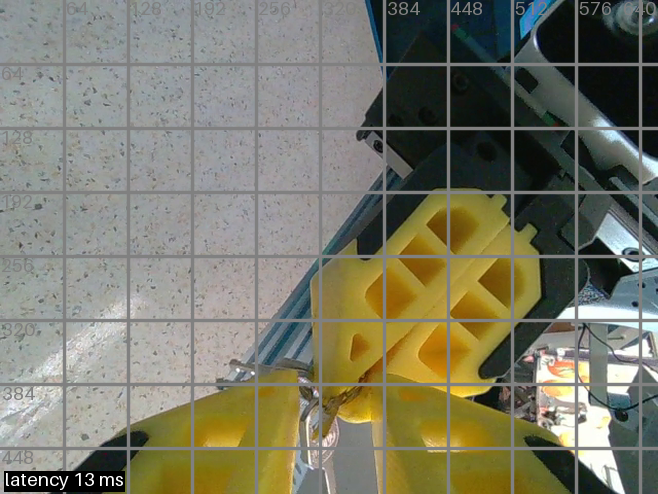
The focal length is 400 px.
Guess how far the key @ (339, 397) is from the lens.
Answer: about 98 mm
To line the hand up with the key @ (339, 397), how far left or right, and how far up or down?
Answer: right: 1 mm, down: 5 mm
